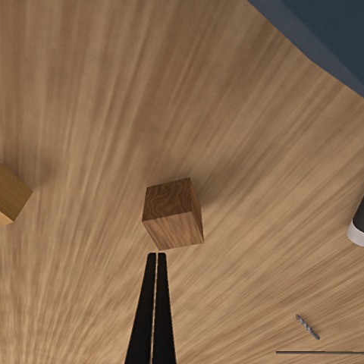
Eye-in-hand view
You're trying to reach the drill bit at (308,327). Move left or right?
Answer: right
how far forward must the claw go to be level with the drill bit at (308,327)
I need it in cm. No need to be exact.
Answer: 4 centimeters
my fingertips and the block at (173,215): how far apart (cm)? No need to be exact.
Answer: 2 centimeters
